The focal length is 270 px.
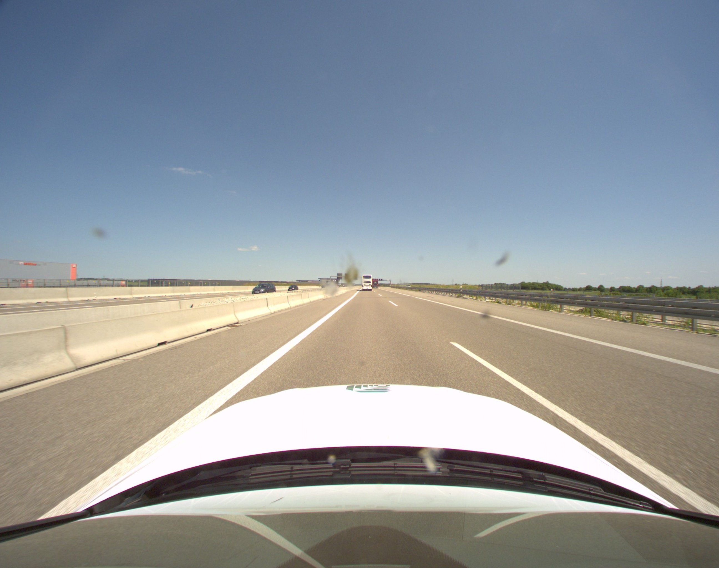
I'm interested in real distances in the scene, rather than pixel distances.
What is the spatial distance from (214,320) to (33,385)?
537cm

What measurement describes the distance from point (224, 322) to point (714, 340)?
1465 centimetres

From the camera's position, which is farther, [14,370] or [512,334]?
[512,334]

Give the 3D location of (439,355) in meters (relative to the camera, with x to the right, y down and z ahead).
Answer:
(1.60, 1.55, 5.74)

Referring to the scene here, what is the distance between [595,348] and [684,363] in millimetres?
1392

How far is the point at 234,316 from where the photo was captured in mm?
10876

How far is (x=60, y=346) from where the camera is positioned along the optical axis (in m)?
4.80

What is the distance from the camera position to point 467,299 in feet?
86.7

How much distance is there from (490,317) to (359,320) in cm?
598

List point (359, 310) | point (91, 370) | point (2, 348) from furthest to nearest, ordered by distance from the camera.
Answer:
point (359, 310) → point (91, 370) → point (2, 348)

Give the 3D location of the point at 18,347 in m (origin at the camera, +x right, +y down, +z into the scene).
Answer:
(-5.45, 1.00, 4.24)

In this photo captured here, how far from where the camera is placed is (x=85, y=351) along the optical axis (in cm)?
520

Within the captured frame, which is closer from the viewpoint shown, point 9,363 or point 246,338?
point 9,363

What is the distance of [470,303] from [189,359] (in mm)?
19719

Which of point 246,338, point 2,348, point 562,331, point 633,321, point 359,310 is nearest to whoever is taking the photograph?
point 2,348

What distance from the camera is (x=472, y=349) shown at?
6.30 m

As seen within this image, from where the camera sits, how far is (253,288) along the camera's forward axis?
59071mm

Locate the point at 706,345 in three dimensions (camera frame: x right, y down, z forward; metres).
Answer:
(8.26, 1.50, 6.49)

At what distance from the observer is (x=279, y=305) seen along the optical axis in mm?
16157

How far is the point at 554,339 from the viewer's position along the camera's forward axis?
292 inches

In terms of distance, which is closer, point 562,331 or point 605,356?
point 605,356

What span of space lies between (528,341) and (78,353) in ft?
32.6

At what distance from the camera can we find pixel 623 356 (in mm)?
5593
